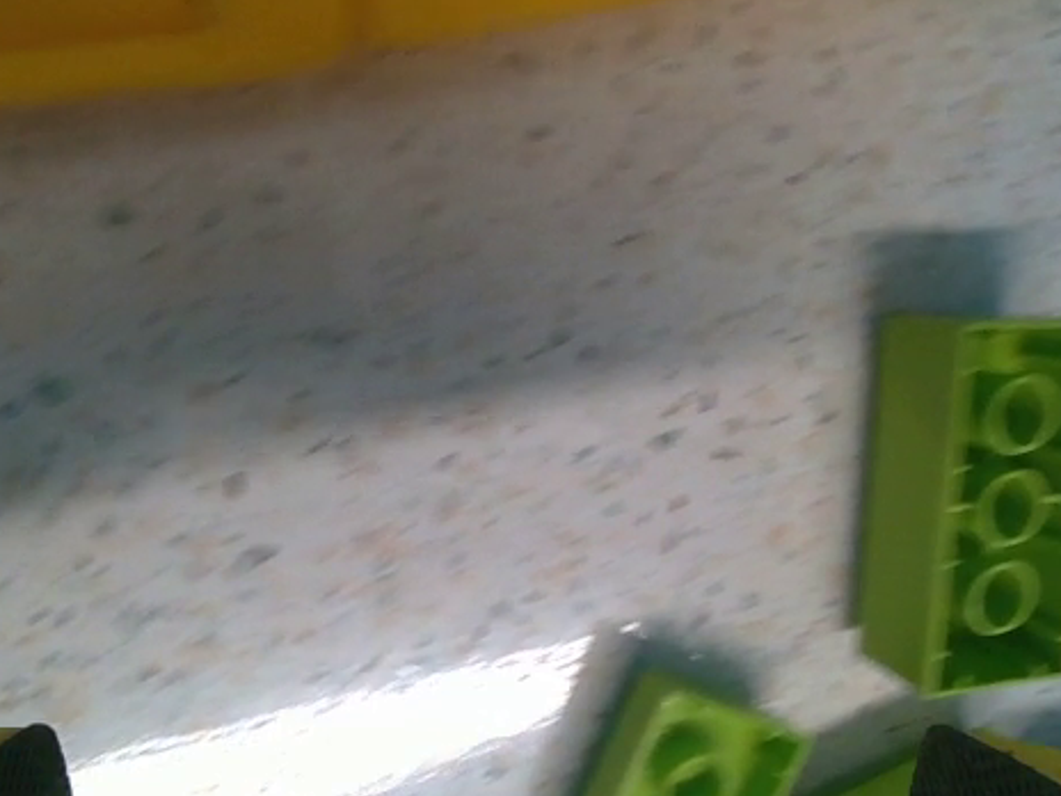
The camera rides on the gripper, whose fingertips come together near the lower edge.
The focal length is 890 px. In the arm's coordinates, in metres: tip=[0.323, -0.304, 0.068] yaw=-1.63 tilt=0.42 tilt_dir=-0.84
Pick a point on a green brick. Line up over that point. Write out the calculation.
Green brick: at (988, 406)
Spot straight below the gripper: (390, 602)
Error right in the image ≈ 0.097 m
Error up in the image ≈ 0.031 m
Image right, in the arm's axes = (cos(yaw), sin(yaw)) = (cos(-1.63), sin(-1.63)) = (-0.059, -0.998)
Image up, in the arm's axes = (-sin(yaw), cos(yaw)) = (0.998, -0.059)
Move = error right * image right + error up * image up = 0.097 * (-0.059, -0.998) + 0.031 * (0.998, -0.059) = (0.025, -0.099) m
Goal = tip + move = (0.323, -0.304) + (0.025, -0.099) = (0.348, -0.403) m
Length of the move = sqrt(0.025^2 + (-0.099)^2) = 0.102 m
Lined up already (within 0.02 m)? 0.102 >= 0.02, so no
